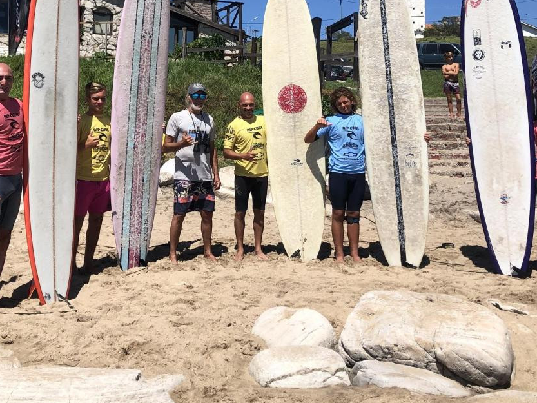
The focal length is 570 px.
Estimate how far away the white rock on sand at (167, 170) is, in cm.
784.0
